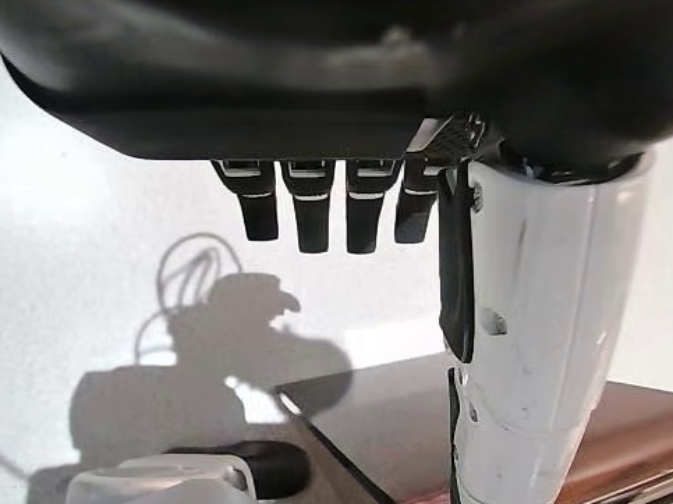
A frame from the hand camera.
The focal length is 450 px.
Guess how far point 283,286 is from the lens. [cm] approx. 58.1 centimetres
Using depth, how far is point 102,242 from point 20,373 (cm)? approx. 16.5 centimetres
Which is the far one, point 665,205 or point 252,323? point 665,205
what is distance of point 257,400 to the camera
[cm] approx. 54.4 centimetres
